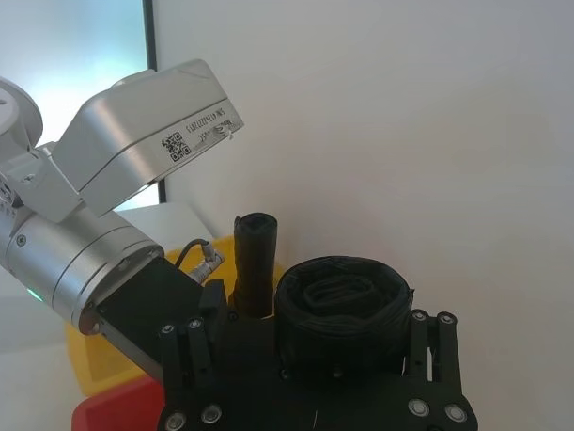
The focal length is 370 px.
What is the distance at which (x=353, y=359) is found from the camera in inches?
4.38

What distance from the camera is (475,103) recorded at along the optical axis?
0.769 ft

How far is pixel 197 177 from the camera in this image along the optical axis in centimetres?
72.8

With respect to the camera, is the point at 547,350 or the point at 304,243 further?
the point at 304,243

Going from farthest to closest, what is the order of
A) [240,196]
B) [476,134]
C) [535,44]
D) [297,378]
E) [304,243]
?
1. [240,196]
2. [304,243]
3. [476,134]
4. [535,44]
5. [297,378]

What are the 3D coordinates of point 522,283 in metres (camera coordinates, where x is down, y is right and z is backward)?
(0.042, 0.147, -0.226)

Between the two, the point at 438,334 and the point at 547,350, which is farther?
the point at 547,350

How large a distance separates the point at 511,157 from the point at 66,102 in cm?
92.5

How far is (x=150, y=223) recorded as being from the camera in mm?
699

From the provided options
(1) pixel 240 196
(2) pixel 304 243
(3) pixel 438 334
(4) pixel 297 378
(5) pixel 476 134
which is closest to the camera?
(4) pixel 297 378

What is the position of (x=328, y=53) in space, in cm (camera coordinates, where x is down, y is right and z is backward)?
(-15.1, 3.9, -34.4)

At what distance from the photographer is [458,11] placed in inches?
9.21

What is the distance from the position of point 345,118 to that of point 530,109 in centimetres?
16.0

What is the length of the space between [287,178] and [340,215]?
10.2cm

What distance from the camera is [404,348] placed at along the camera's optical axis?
127 mm

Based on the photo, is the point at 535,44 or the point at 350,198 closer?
the point at 535,44

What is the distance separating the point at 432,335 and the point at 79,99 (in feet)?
3.066

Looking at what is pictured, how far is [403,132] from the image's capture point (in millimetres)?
286

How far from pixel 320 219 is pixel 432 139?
16.3cm

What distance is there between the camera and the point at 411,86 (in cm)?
27.4

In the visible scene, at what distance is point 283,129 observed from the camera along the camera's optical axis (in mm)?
434

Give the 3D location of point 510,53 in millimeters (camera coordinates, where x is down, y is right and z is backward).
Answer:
(-94, 130, -212)
